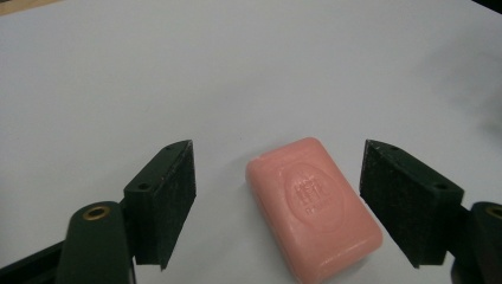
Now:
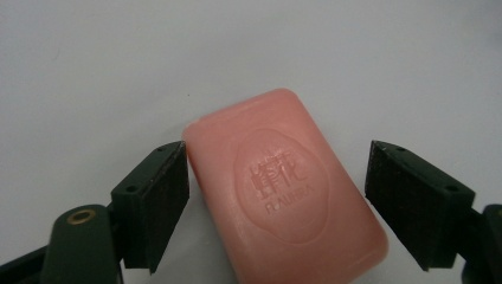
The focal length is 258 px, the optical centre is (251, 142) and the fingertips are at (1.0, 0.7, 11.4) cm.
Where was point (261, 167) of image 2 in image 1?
[301, 186]
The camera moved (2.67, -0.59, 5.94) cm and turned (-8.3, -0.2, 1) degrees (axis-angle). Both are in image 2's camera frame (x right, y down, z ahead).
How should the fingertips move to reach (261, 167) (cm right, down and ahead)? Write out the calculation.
Match in image 1: (301, 186)
Lens distortion: small
Corrected for the turn = (301, 186) rotated by (8.3, 0.2, -1) degrees = (302, 147)
Disparity in x = 302 − 261 = 41 px
Pixels from centre = 302 − 251 = 51 px
Depth = (focal length × move right − pixels from centre × move ahead) ÷ disparity = (258 × 2.67 − 51 × 5.94) ÷ 41 = (688.86 − 302.94) ÷ 41 = 385.92 ÷ 41 = 9.4 cm
Right of the camera = (x − centre x) × depth ÷ focal length = (261 − 251) × 9.4 ÷ 258 = 0.4 cm
Down from the camera = (y − centre y) × depth ÷ focal length = (167 − 142) × 9.4 ÷ 258 = 0.9 cm
Offset = (right, down, depth) − fingertips = (0.4, 0.9, 9.4) − (1.0, 0.7, 11.4) = (-0.6, 0.2, -2.0) cm
Between the fingers? yes
